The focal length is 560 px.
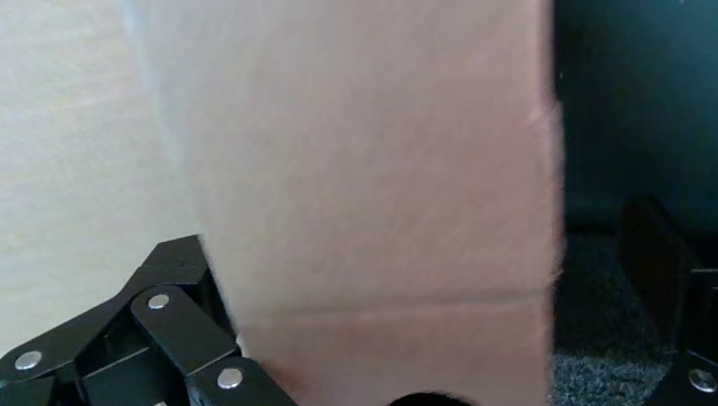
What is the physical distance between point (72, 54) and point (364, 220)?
0.134 metres

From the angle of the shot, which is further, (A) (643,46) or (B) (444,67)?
(A) (643,46)

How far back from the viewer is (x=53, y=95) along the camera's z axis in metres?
0.187

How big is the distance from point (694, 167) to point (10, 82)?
289 mm

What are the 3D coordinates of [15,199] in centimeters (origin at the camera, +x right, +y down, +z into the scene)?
(-11.9, -0.2, 20.5)

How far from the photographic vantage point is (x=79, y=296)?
228 mm

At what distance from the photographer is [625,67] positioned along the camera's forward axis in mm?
251

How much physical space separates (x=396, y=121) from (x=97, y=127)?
14.3 centimetres

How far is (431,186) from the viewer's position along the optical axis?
9.1 cm

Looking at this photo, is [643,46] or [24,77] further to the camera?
[643,46]

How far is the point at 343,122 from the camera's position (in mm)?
87

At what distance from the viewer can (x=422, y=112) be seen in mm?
85

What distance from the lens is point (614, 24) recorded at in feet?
0.800

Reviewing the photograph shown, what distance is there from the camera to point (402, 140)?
0.088 m

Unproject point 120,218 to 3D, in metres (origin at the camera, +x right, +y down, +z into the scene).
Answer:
(-0.086, 0.005, 0.213)

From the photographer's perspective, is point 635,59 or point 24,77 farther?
point 635,59

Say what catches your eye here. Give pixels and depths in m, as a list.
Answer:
- box (367, 163): 0.090 m

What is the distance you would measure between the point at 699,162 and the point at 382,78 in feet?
0.798
